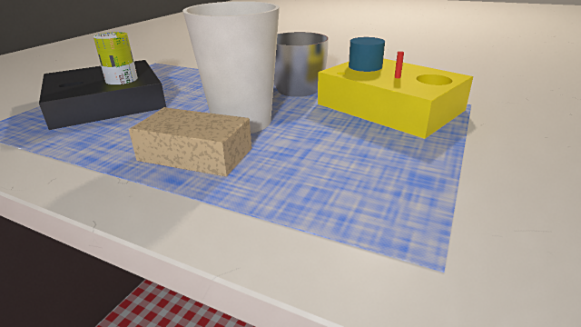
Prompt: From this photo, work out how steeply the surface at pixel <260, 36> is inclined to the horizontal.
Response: About 83°

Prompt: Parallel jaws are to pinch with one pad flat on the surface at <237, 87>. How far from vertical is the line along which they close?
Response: About 83°

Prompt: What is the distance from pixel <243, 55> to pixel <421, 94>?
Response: About 16.3 cm

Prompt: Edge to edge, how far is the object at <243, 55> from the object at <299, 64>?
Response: About 3.9 cm

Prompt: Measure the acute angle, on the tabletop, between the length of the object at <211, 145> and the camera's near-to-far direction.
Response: About 70°

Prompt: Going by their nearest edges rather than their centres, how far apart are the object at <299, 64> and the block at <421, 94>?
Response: About 1.4 cm

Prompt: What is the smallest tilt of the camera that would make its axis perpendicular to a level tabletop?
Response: About 60°

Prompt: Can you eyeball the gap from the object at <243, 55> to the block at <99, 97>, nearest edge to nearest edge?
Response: About 6.6 cm

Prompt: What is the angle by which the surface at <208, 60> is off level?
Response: About 83°

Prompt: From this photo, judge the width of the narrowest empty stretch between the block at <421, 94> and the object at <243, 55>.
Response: About 5.8 cm

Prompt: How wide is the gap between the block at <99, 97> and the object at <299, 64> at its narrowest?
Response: About 12.3 cm

